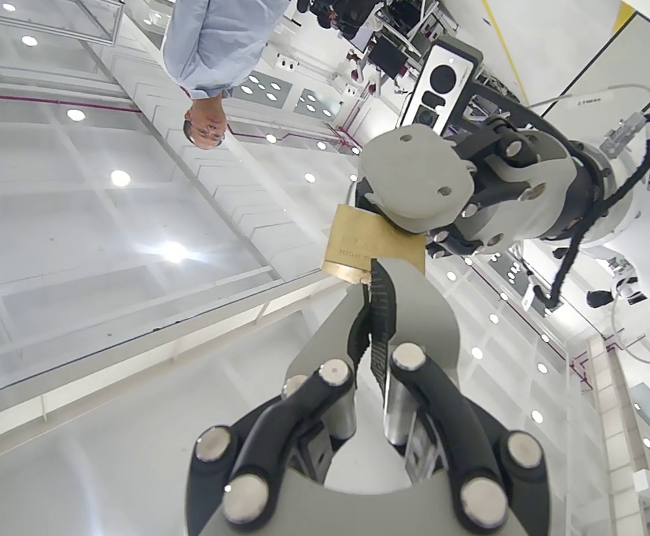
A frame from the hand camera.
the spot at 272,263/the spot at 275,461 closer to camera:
The spot at 275,461.
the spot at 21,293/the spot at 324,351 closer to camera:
The spot at 324,351.
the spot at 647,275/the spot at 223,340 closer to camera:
The spot at 647,275.
